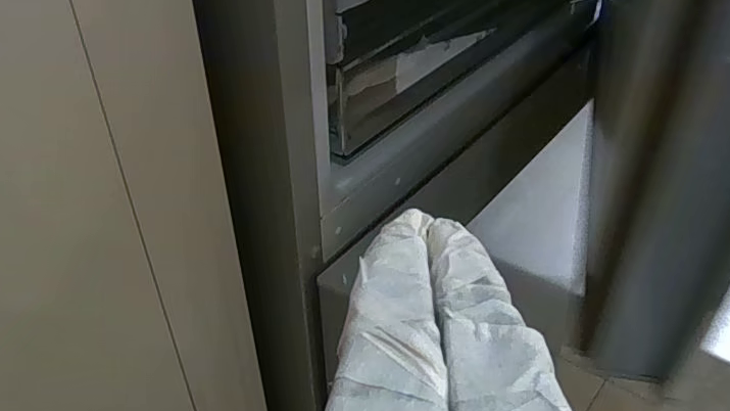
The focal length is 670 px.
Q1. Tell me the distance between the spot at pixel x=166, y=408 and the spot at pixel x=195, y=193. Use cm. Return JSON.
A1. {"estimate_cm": 17.2}

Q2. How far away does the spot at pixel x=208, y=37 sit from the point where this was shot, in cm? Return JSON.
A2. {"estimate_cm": 42.3}

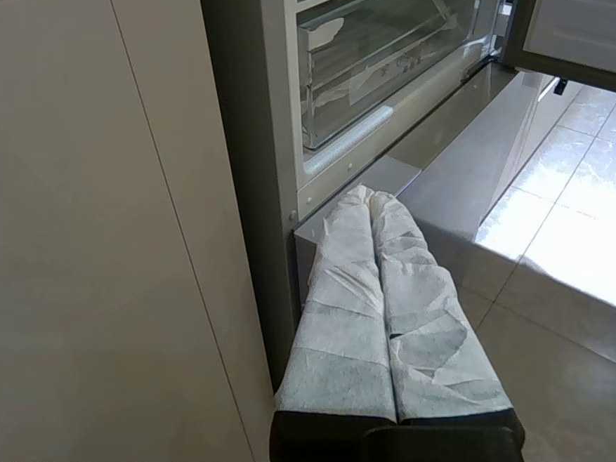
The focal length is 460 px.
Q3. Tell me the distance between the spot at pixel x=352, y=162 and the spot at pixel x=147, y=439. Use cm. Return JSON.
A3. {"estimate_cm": 40.9}

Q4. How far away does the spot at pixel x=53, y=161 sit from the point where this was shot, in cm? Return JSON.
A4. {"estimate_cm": 31.5}

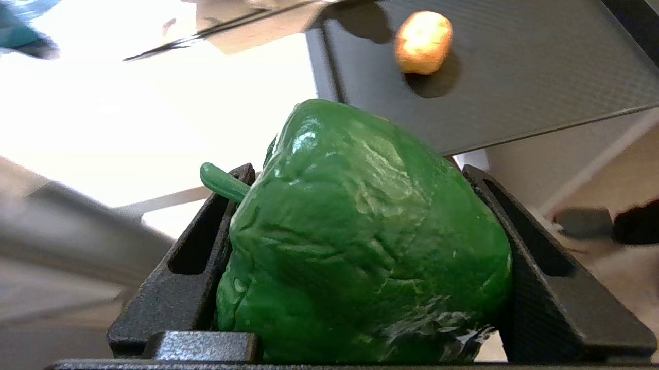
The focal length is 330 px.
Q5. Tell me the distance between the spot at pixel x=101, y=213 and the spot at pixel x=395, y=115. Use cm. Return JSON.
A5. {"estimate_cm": 39.9}

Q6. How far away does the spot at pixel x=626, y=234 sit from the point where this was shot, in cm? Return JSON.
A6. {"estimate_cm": 31.8}

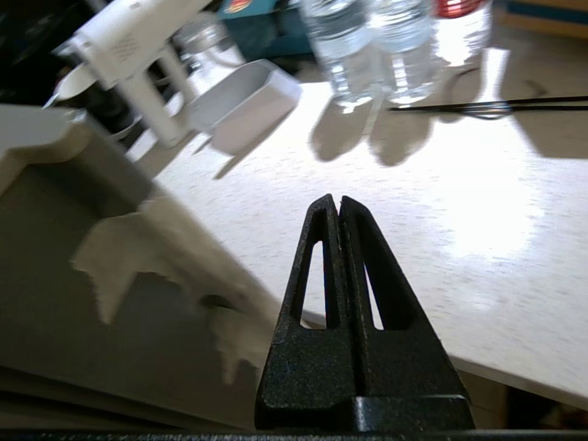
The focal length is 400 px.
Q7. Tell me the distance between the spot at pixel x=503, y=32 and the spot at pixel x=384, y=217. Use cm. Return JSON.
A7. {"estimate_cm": 31.3}

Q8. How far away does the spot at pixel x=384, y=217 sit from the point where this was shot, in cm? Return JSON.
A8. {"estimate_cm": 40.7}

